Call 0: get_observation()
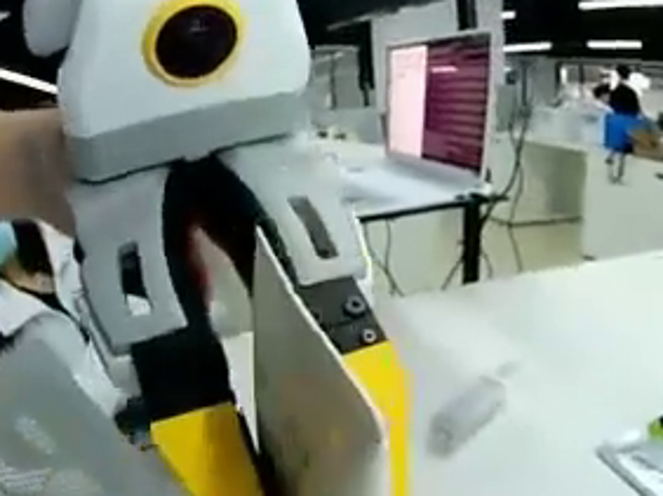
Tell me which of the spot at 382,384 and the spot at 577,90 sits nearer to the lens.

the spot at 382,384

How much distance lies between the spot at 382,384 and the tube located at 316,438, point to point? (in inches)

1.5 inches

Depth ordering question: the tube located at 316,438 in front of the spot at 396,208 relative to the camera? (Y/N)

Y

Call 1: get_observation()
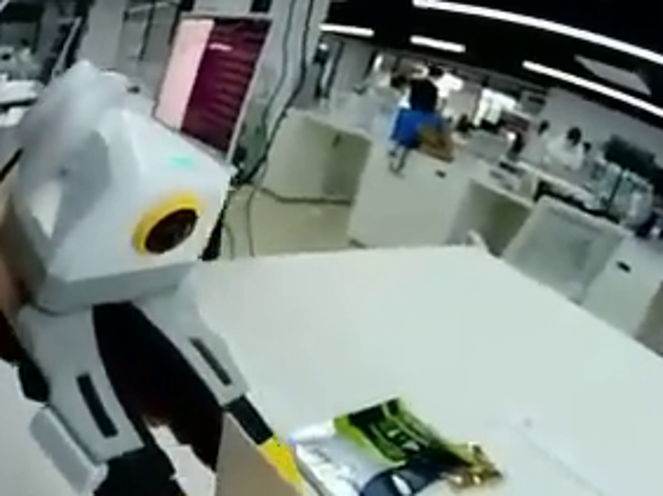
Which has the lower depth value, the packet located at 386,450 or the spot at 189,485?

the spot at 189,485

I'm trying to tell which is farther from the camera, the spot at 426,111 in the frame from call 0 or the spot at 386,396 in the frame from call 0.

the spot at 426,111 in the frame from call 0

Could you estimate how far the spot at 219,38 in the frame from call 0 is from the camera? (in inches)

4.9 inches

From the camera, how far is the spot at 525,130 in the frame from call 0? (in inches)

132.3 inches

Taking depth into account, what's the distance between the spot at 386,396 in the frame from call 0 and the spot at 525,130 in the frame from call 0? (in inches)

143.4 inches

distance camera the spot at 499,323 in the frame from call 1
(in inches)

31.4 inches

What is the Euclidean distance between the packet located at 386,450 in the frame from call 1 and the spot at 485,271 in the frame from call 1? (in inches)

28.2 inches

